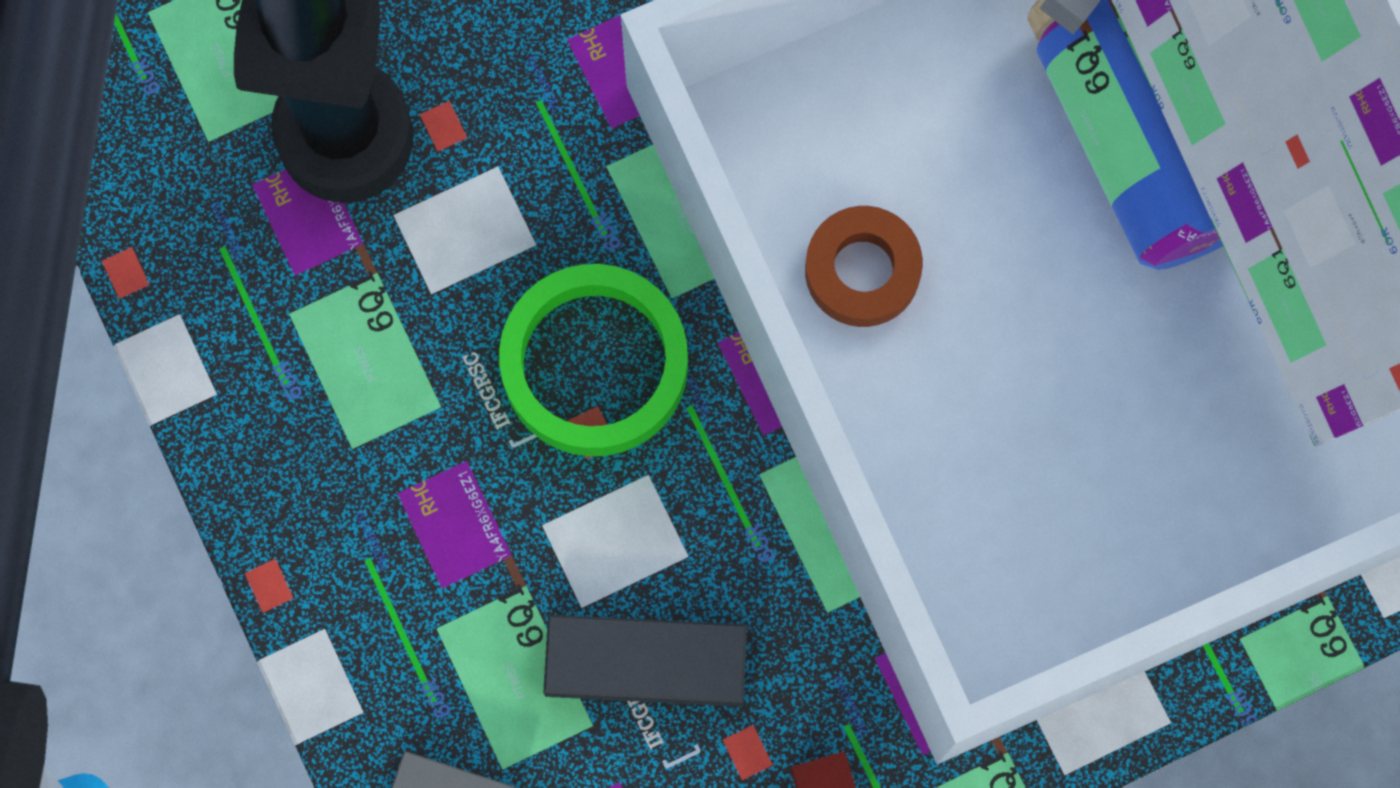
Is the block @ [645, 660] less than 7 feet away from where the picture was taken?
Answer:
Yep.
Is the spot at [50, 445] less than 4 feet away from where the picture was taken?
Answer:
Nope.
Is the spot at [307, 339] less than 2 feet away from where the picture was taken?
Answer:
Nope.
